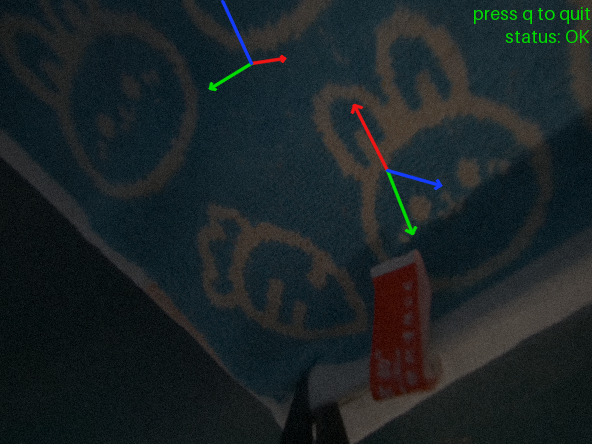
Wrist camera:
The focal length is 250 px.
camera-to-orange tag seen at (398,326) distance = 7 centimetres.
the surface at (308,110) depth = 8 centimetres.
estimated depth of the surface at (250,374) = 10 centimetres.
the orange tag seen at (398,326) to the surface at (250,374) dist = 6 centimetres.
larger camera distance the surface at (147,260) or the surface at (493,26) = The surface at (147,260).
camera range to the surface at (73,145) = 9 centimetres.
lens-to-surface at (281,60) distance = 8 centimetres.
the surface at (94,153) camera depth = 9 centimetres.
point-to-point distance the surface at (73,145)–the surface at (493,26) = 14 centimetres.
